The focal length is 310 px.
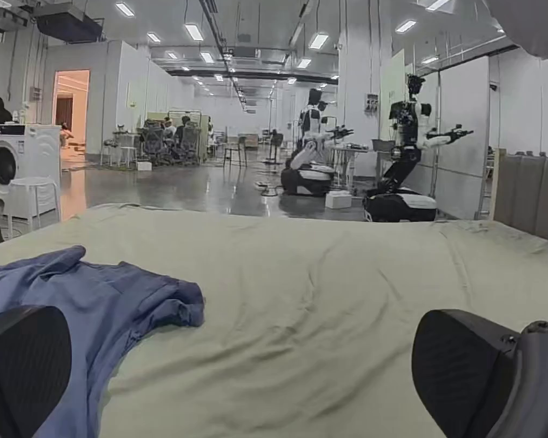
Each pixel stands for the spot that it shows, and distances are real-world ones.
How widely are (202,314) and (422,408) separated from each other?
391 millimetres

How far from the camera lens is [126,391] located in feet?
1.10

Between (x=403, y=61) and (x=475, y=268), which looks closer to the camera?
(x=475, y=268)

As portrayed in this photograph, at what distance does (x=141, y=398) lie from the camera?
33.2cm

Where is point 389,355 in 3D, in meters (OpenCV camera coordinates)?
(0.191, 0.230, 0.462)

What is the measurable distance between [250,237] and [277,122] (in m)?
7.12

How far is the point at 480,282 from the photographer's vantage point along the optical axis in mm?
708

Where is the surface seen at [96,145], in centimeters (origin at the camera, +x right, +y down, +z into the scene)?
(-425.3, -165.5, 637.8)

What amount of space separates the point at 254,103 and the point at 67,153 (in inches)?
204.32

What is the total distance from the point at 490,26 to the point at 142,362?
11113mm

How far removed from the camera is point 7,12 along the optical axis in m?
3.88

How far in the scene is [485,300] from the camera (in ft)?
2.03

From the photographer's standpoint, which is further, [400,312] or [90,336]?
[400,312]

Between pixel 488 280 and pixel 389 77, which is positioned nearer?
pixel 488 280

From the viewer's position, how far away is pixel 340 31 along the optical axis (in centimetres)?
607.6

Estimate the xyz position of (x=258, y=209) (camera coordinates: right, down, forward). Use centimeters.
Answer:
(-18.8, -11.3, 364.1)

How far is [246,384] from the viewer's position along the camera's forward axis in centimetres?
39.2

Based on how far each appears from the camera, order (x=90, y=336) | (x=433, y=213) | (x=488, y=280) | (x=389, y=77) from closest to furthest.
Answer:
(x=90, y=336) → (x=488, y=280) → (x=433, y=213) → (x=389, y=77)

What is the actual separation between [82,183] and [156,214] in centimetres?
396.5

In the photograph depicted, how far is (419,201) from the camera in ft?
9.07

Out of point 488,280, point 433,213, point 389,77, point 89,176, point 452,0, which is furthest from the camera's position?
point 452,0

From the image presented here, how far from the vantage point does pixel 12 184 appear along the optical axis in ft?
5.14

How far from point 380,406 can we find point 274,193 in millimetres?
4229
